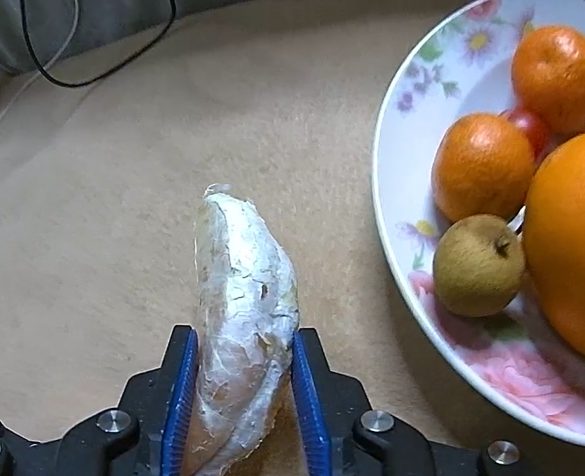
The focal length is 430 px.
Does point (394, 459) lie farther from the camera than the segment at (245, 266)?
no
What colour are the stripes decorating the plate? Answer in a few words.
No stripes; it has flowers.
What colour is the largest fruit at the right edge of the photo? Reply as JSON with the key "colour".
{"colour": "orange"}
How far into the scene is the flowered plate at (403, 128), counting from the camera? Measure in centimetres. Digits only.
14.9
How far apart, point to point, are the flowered plate at (403, 128) and the segment at (245, 266)? Measure in centimetres. Digits only.
7.8
From the camera's viewpoint, is point (26, 164) closer in than point (209, 242)?
no
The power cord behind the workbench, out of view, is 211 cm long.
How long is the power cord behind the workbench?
The power cord is 211 cm long.
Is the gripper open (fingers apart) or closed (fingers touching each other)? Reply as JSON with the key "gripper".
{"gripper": "open"}
